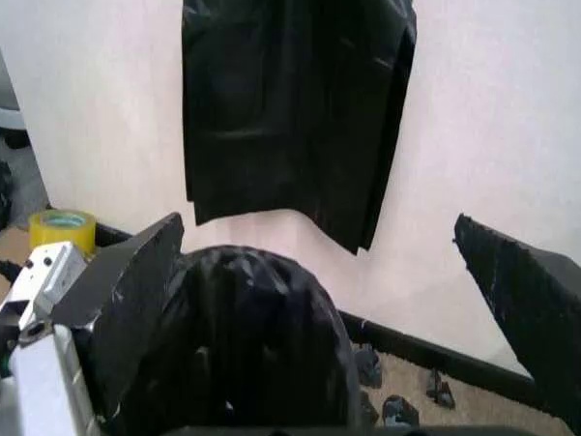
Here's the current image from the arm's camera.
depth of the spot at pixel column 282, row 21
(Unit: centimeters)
Roughly 40.7 cm from the viewpoint.
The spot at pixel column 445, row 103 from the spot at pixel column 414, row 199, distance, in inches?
Approximately 4.7 in.
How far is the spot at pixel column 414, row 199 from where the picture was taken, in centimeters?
About 50.2 cm.
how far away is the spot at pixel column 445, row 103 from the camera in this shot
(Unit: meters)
The camera is 0.433 m from the spot at pixel column 445, row 103.
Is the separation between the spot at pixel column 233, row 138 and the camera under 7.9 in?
no
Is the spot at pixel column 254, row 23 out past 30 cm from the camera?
yes
